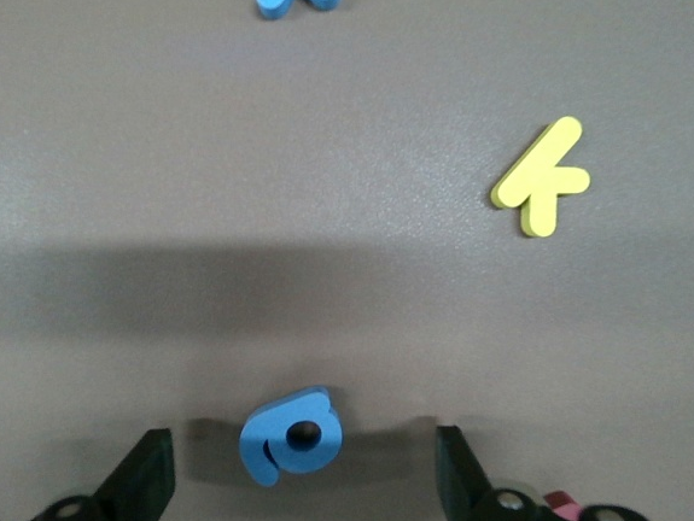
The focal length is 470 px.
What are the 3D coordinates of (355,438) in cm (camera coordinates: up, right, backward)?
(-5.8, 0.3, -15.1)

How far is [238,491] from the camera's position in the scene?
151 mm

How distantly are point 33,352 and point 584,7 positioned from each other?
0.206 m

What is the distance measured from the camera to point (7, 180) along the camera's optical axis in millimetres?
144

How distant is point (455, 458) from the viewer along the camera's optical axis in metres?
0.127

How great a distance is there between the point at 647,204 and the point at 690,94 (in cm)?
3.6

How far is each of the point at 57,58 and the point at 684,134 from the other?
0.198 meters

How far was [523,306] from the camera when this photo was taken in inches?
5.91

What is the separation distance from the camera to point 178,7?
0.471ft

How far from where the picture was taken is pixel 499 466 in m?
0.152

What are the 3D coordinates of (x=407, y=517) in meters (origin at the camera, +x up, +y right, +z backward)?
(-0.085, 0.020, -0.152)

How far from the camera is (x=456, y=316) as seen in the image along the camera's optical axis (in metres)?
0.150

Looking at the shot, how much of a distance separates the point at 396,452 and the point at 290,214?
85 millimetres

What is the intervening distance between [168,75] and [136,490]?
0.397 ft

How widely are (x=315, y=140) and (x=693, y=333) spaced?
0.136 meters

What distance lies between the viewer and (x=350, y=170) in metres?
0.147

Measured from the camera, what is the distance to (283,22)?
145mm

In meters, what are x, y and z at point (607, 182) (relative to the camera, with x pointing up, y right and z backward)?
(0.025, 0.082, -0.149)
